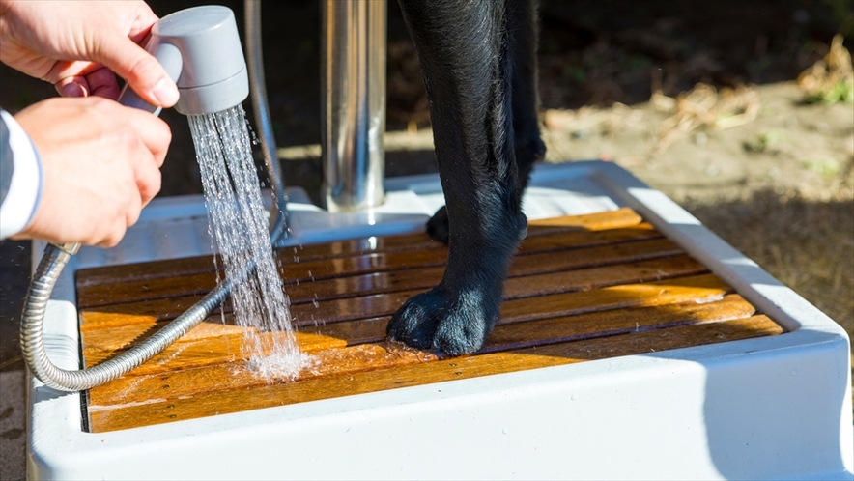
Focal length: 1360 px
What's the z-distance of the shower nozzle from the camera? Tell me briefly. The shower nozzle sits 88.5 cm from the camera.
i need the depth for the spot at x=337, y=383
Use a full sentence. The distance between the lens and the spot at x=337, y=383 is 98.3 cm.
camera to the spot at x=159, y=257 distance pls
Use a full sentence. The spot at x=159, y=257 appears at a camera distance of 121.5 cm.
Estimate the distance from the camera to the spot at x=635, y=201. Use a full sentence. The spot at x=635, y=201 appears at a camera distance of 131.5 cm.
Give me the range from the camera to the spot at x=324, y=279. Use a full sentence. From the viewpoint of this photo, the spot at x=324, y=279 is 116.6 cm away.
